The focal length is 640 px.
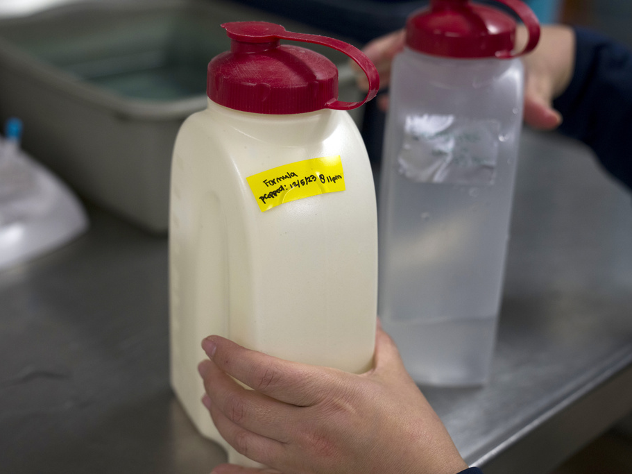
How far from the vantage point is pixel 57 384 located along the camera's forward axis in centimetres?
72

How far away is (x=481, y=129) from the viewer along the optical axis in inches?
25.4

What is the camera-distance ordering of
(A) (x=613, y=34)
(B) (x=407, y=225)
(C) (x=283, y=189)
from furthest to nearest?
1. (A) (x=613, y=34)
2. (B) (x=407, y=225)
3. (C) (x=283, y=189)

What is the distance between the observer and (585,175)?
132 cm

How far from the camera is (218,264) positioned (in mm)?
549

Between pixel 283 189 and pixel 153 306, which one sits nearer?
pixel 283 189

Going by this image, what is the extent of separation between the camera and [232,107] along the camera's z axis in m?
0.50

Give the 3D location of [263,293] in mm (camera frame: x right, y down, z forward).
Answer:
(-42, 44, 506)

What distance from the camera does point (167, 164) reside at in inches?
37.7

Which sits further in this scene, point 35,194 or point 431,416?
point 35,194

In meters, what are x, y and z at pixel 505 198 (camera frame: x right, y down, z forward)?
(0.20, -0.04, 0.68)

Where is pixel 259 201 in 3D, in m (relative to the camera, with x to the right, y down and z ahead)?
(-0.04, -0.03, 0.48)

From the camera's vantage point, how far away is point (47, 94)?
1044mm

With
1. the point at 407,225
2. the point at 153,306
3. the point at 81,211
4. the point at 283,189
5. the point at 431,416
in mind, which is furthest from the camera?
the point at 81,211

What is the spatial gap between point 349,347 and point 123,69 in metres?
1.09

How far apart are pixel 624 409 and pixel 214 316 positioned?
0.56 m

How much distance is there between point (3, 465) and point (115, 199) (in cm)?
53

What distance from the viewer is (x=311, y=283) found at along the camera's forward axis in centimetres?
52

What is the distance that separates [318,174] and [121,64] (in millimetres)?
1068

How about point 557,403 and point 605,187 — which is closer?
point 557,403

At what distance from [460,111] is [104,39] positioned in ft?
3.26

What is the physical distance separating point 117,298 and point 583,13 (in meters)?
3.99

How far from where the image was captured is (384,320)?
0.75 meters
